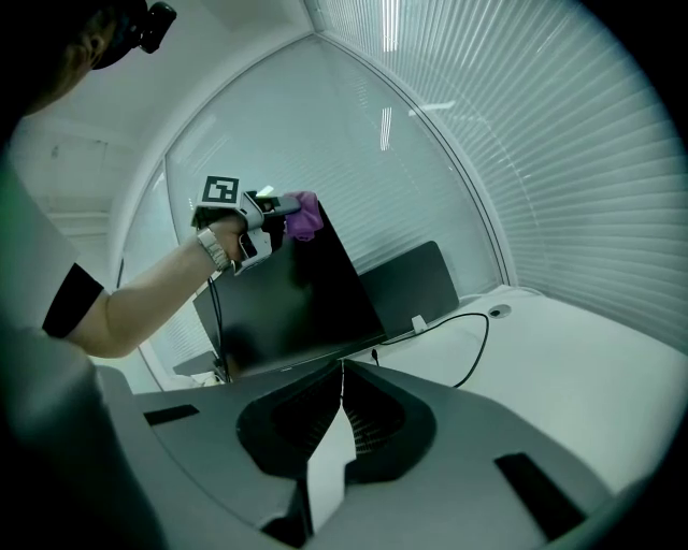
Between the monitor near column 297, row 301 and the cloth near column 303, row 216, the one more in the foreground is the cloth.
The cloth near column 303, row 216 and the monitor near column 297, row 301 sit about 20 cm from each other.
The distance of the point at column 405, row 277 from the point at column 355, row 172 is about 39 cm.
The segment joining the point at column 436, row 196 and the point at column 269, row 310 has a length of 63 cm.
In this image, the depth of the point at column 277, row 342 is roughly 42 cm.
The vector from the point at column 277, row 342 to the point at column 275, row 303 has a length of 11 cm.
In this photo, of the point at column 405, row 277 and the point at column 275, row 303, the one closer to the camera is the point at column 275, row 303.
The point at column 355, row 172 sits 49 cm from the camera.
